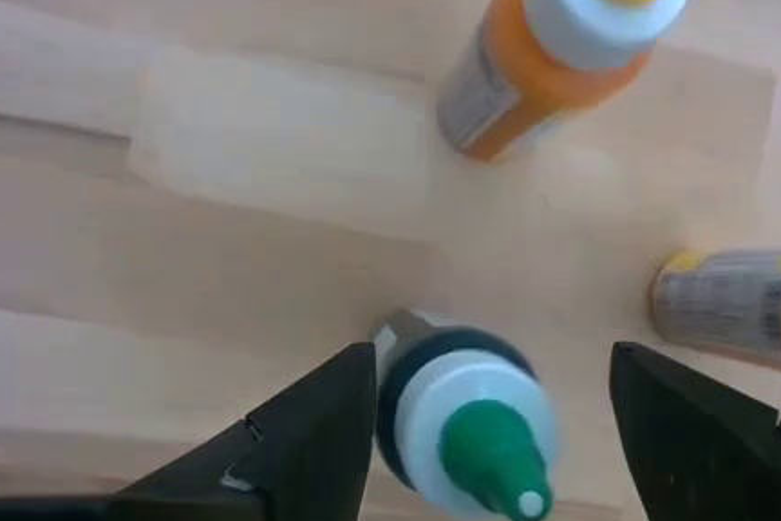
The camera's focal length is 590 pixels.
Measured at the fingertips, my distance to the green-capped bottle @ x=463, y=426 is 0.014 meters.
